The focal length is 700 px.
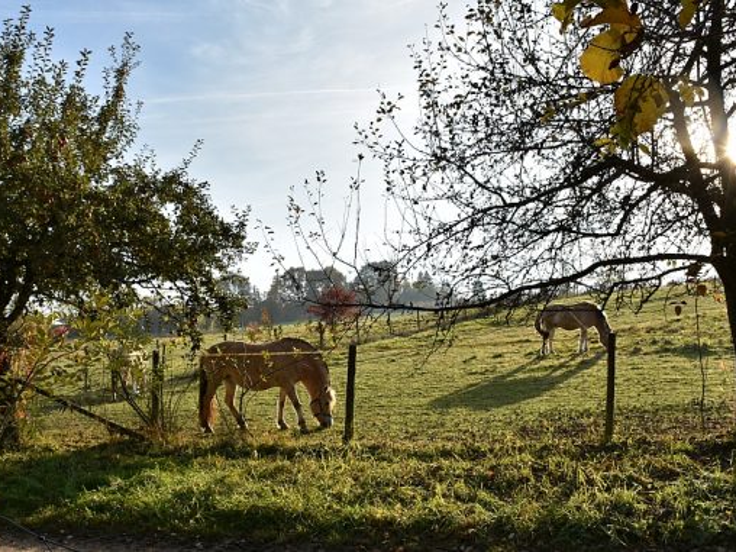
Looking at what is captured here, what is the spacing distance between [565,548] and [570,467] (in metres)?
1.82

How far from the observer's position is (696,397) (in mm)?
13731

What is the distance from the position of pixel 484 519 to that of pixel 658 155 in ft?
12.3

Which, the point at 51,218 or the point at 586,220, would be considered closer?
the point at 586,220

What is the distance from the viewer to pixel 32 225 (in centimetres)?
981

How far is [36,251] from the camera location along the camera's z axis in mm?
9221

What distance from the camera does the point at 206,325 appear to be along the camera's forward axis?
12.5 m

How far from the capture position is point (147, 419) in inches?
402

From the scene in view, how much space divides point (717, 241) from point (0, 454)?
911cm

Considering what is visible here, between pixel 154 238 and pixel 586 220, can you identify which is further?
pixel 154 238

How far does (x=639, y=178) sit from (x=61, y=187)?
24.4 ft

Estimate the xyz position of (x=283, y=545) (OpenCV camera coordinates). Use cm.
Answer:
(-73, 233, 604)

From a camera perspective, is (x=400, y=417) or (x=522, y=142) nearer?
(x=522, y=142)

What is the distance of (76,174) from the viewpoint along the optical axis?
10.0m

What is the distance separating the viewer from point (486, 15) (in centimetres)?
695

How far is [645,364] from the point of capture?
1833 centimetres

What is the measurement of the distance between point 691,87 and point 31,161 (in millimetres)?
9586

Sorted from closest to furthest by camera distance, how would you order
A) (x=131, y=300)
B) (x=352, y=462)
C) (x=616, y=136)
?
(x=616, y=136) → (x=352, y=462) → (x=131, y=300)

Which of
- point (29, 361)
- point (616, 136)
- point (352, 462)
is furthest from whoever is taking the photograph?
point (352, 462)

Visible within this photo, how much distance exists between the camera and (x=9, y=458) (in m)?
9.10

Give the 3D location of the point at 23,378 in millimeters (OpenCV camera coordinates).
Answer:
(-1841, 551, 3677)

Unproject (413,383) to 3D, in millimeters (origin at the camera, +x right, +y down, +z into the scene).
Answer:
(1186, 2808, 18464)

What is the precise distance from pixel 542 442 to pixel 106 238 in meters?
6.67
